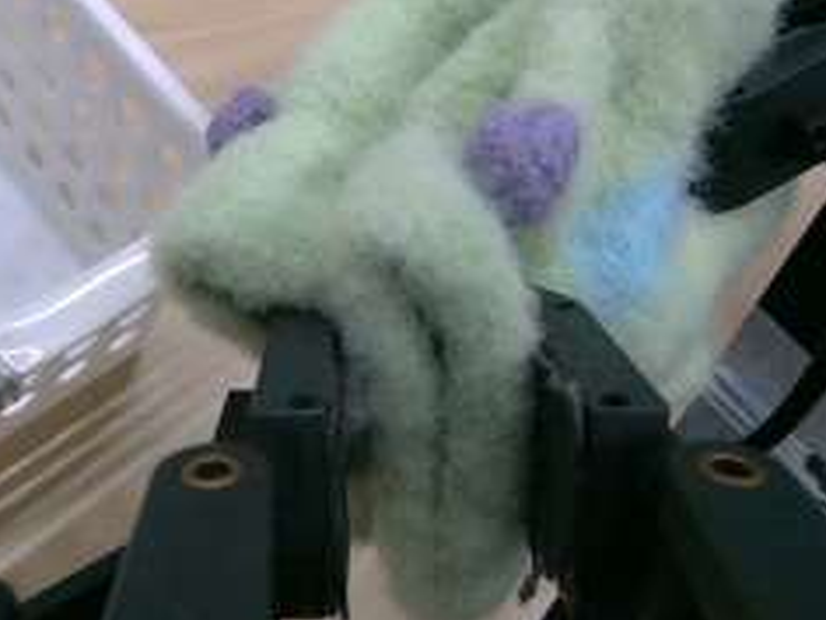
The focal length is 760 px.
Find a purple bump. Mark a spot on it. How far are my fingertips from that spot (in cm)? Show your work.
Where the fingertips would meet: at (428, 345), depth ≈ 11.4 cm
Purple bump: at (526, 138), depth ≈ 8.7 cm
Forward = object depth - fingertip depth = 8.7 - 11.4 = -2.7 cm
Right of the fingertips ≈ 0.9 cm
Down from the fingertips ≈ -2.5 cm
Distance = √(forward² + right² + down²) = √((-2.7)² + 0.9² + (-2.5)²) = 3.8 cm
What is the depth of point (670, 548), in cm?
6.7
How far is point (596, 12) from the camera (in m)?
0.110
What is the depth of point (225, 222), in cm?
9.0
